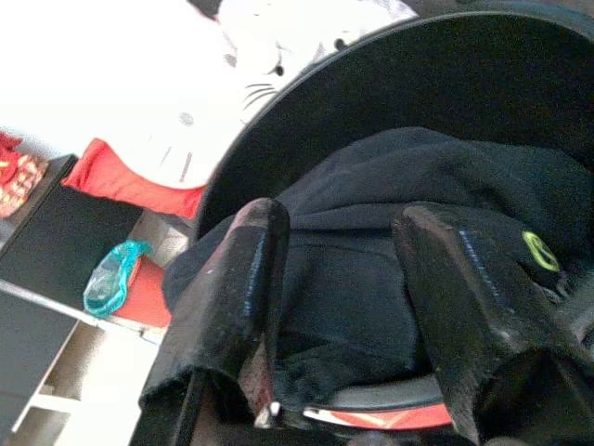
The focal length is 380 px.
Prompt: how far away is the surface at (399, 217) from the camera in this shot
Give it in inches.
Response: Depth: 4.1 in.

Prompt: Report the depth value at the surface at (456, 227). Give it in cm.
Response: Roughly 7.6 cm from the viewpoint.

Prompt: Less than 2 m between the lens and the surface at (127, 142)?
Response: Yes.

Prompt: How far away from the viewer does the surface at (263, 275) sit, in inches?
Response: Depth: 2.6 in.

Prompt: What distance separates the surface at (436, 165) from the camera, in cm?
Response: Close to 21.5 cm.

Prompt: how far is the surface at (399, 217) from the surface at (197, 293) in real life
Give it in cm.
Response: The distance is about 6.1 cm.

